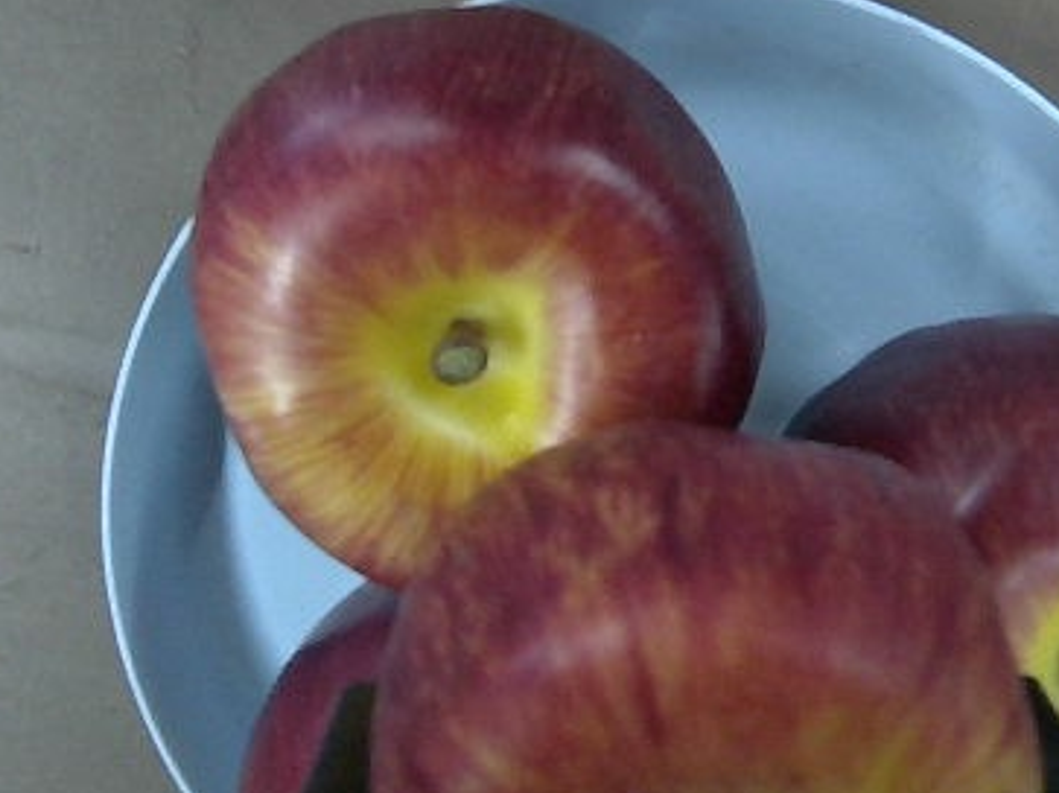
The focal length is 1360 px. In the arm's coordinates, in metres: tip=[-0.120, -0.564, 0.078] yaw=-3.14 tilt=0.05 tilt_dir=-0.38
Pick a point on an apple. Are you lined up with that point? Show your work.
Apple: pixel (701, 706)
Spot straight below the gripper: (679, 554)
Error right in the image ≈ 0.000 m
Error up in the image ≈ 0.024 m, ignoring height (the point only appears below the landing spot because of the viewpoint)
Image right, in the arm's axes = (cos(yaw), sin(yaw)) = (cos(-3.14), sin(-3.14)) = (-1.000, -0.002)
Image up, in the arm's axes = (-sin(yaw), cos(yaw)) = (0.002, -1.000)
Move = error right · image right + error up · image up = 0.000 · (-1.000, -0.002) + 0.024 · (0.002, -1.000) = (0.000, -0.024) m
New position = tip + move = (-0.120, -0.564) + (0.000, -0.024) = (-0.120, -0.588) m
Length of the move = √(0.000² + (-0.024)²) = 0.024 m
Lined up (within 0.02 m)? 0.024 ≥ 0.02, so no
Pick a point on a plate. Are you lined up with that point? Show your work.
Plate: pixel (914, 188)
Spot straight below the gripper: (679, 554)
Error right in the image ≈ 0.037 m
Error up in the image ≈ 0.063 m
Image right, in the arm's axes = (cos(yaw), sin(yaw)) = (cos(-3.14), sin(-3.14)) = (-1.000, -0.002)
Image up, in the arm's axes = (-sin(yaw), cos(yaw)) = (0.002, -1.000)
Move = error right · image right + error up · image up = 0.037 · (-1.000, -0.002) + 0.063 · (0.002, -1.000) = (-0.037, -0.063) m
New position = tip + move = (-0.120, -0.564) + (-0.037, -0.063) = (-0.157, -0.627) m
Length of the move = √((-0.037)² + (-0.063)²) = 0.073 m
Lined up (within 0.02 m)? 0.073 ≥ 0.02, so no
